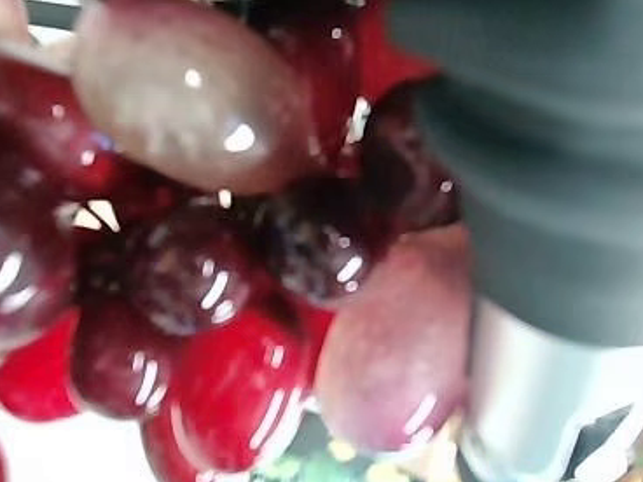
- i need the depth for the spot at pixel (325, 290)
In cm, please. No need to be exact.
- about 8cm
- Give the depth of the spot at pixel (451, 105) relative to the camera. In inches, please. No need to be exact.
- about 2in
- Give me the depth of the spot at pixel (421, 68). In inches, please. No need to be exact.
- about 4in
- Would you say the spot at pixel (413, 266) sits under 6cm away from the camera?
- no
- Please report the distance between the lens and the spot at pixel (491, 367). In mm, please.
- about 72mm
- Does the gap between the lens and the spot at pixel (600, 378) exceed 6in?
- no
